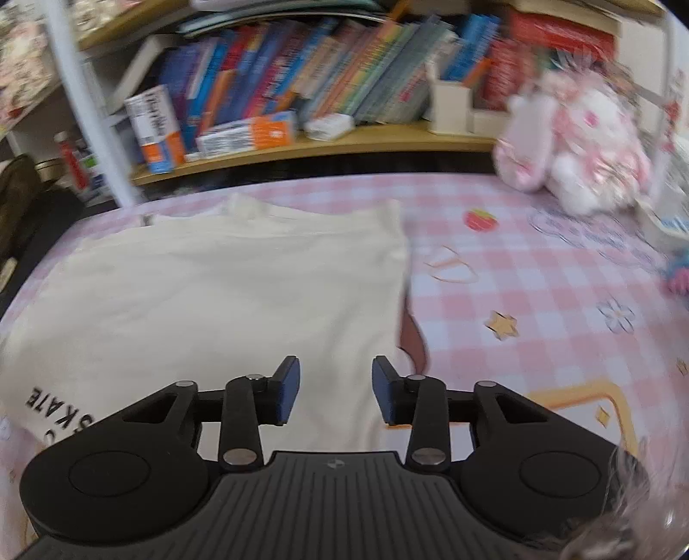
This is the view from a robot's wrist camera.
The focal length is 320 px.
How far is the point at (603,228) from the point at (432,325)? I need it in inches. Round it. -> ~11 inches
How far is the point at (430,159) from where the picture was taken? I need it in inches. Round it. -> ~17 inches
Compute the depth of the point at (603,228) in camera coordinates. I need it in inches. Round it. -> ~11 inches
